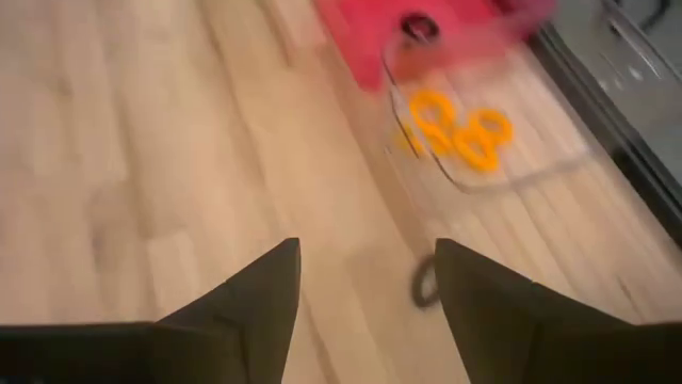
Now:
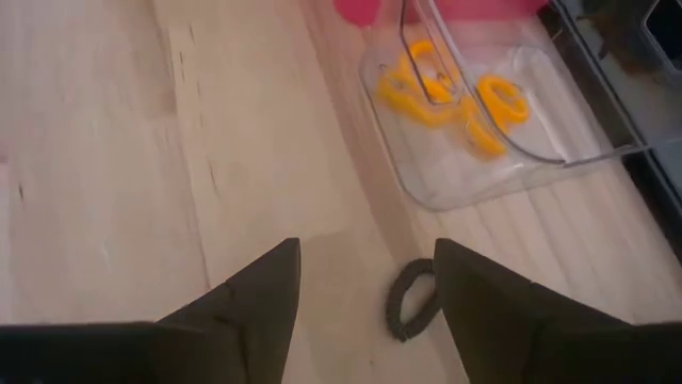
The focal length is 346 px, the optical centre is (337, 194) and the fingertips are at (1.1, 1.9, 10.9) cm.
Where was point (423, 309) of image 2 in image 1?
[437, 288]
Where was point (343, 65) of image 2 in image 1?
[366, 127]
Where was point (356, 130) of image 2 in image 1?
[378, 172]
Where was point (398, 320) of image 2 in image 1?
[420, 296]
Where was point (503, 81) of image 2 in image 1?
[490, 112]
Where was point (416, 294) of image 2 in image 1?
[432, 279]
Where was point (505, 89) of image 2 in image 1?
[492, 117]
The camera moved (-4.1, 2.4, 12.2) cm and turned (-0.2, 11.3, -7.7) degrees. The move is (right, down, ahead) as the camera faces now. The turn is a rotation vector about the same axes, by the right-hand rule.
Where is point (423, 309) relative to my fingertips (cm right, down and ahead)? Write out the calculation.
In image 1: (437, 288)
Lens distortion: small
Without the rotation = (437, 288) rotated by (0.2, -11.3, 7.7) degrees = (354, 291)
Shift in x = 354 - 423 = -69 px
Pixels from centre = 354 - 337 = 17 px
Depth = (focal length × move right - pixels from centre × move ahead) / shift = (346 × (-4.1) - 17 × 12.2) / (-69) = (-1418.6 - 207.4) / (-69) = -1626 / (-69) = 23.6 cm
Right of the camera = (x - centre x) × depth / focal length = (423 - 337) × 23.6 / 346 = 5.9 cm
Down from the camera = (y - centre y) × depth / focal length = (309 - 194) × 23.6 / 346 = 7.8 cm
From the fingertips = (right, down, depth) - fingertips = (5.9, 7.8, 23.6) - (1.1, 1.9, 10.9) = (4.8, 5.9, 12.7) cm
Would the fingertips close on that exact spot? no
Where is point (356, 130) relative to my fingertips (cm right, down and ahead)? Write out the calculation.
In image 1: (378, 172)
Lens distortion: small
Without the rotation = (378, 172) rotated by (0.2, -11.3, 7.7) degrees = (312, 172)
Shift in x = 312 - 356 = -44 px
Pixels from centre = 312 - 337 = -25 px
Depth = (focal length × move right - pixels from centre × move ahead) / shift = (346 × (-4.1) - (-25) × 12.2) / (-44) = (-1418.6 - (-305)) / (-44) = -1113.6 / (-44) = 25.3 cm
Right of the camera = (x - centre x) × depth / focal length = (356 - 337) × 25.3 / 346 = 1.4 cm
Down from the camera = (y - centre y) × depth / focal length = (130 - 194) × 25.3 / 346 = -4.7 cm
From the fingertips = (right, down, depth) - fingertips = (1.4, -4.7, 25.3) - (1.1, 1.9, 10.9) = (0.3, -6.6, 14.4) cm
Would the fingertips close on that exact spot? no
